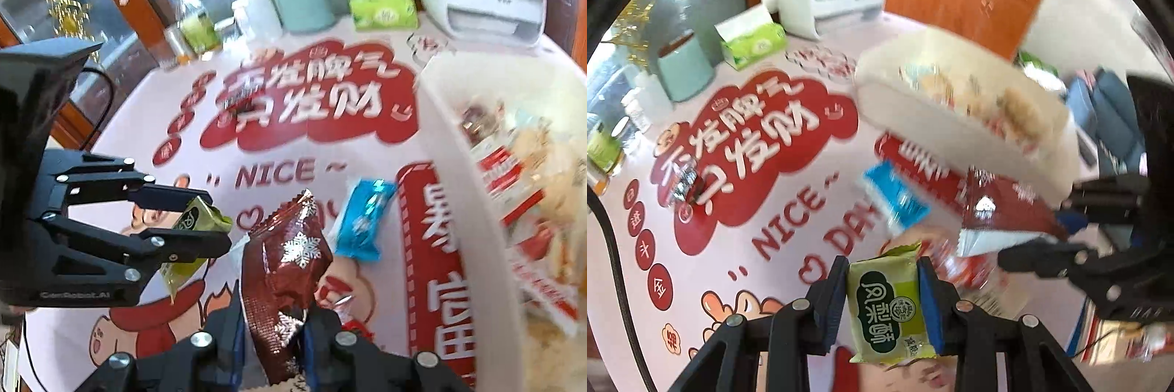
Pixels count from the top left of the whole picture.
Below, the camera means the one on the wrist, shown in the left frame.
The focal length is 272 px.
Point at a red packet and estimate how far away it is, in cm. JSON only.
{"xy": [284, 262], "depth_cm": 10.3}
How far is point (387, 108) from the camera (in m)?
0.287
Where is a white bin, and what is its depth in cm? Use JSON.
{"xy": [443, 142], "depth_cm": 17.7}
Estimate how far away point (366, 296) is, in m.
0.196
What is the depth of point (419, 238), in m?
0.203
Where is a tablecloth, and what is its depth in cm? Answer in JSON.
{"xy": [130, 188], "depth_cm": 15.8}
